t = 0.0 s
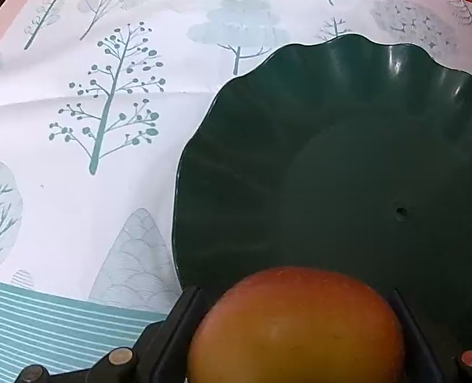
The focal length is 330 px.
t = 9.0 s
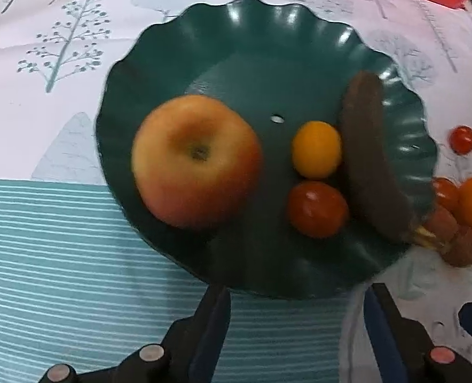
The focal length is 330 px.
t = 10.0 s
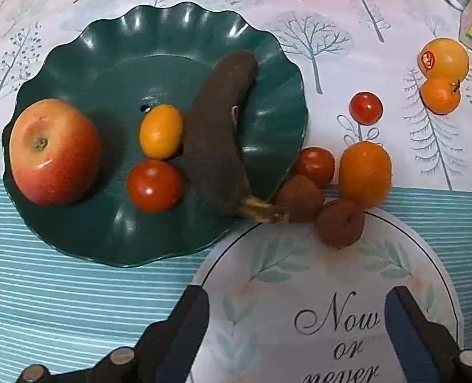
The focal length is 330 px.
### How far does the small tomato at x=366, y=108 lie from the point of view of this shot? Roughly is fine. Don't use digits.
two hundred forty-three millimetres

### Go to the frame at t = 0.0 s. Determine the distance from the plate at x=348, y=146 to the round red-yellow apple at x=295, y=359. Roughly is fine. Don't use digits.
one hundred forty-four millimetres

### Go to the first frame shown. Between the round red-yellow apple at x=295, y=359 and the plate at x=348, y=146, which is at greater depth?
the plate

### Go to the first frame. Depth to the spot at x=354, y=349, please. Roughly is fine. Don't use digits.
sixty-nine millimetres

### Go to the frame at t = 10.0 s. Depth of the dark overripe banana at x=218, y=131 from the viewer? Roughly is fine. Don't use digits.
two hundred seven millimetres

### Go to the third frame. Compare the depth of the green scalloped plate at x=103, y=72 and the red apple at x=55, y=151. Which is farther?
the green scalloped plate

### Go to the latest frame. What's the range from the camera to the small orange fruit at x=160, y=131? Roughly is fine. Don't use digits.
two hundred nine millimetres

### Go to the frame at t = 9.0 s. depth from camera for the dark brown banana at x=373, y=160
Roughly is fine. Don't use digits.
one hundred ninety-one millimetres

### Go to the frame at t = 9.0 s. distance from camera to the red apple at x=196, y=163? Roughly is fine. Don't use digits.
one hundred fifty-two millimetres

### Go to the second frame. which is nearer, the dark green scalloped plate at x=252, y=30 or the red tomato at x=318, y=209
the red tomato

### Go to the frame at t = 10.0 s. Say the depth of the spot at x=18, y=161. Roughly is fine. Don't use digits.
one hundred seventy-four millimetres

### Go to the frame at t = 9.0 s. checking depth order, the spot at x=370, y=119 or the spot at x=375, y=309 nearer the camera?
the spot at x=375, y=309

